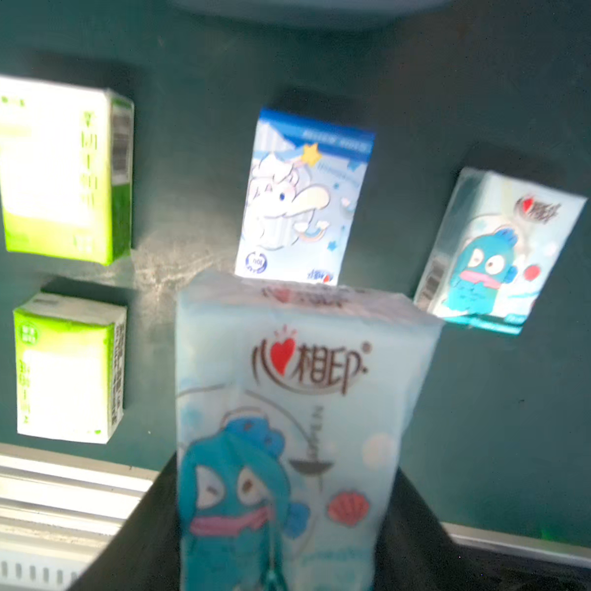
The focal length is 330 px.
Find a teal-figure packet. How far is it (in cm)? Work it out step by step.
Location: (302, 364)
Opposite edges: (177, 428), (397, 455)
Apparent size = √((397 - 177)² + (455 - 428)²) = 222 px
Actual size ≈ 4.2 cm
Depth = focal length × actual size / apparent size = 330 × 4.2 / 222 = 6.2 cm
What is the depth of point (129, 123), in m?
0.16
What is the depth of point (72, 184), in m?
0.15
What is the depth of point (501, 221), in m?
0.16
